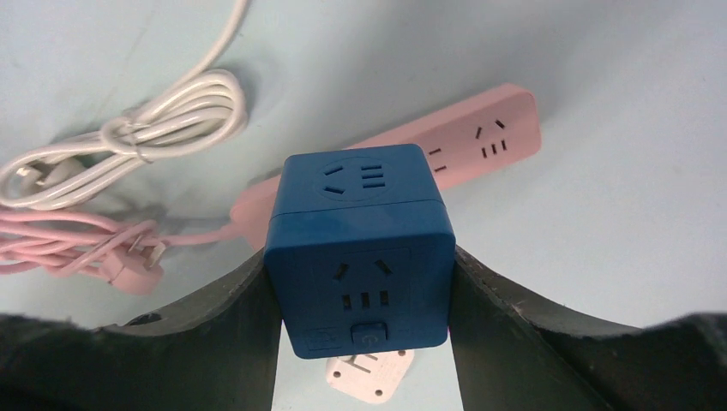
Query: With left and right reversed by mistake, which of the pink power strip or the blue cube socket adapter would be picked as 'the one on the left'?
Result: the pink power strip
Query: If the pink power strip is tapped gently on its left side as the camera sees it, so it shifts a bit, are the blue cube socket adapter and the pink power strip further apart or closer together afterwards?
Result: further apart
Query: For which would a laser rangefinder at the camera measure a shorter light flight time: the pink power strip or the blue cube socket adapter?
Result: the blue cube socket adapter
Query: Someone ordered these by distance from the lens, farthest first: the pink power strip, then the blue cube socket adapter. Is that correct or wrong?
Result: correct
Query: With y measured upward from the image's bottom edge, is the y of the pink power strip greater than the y of the blue cube socket adapter?
Result: yes
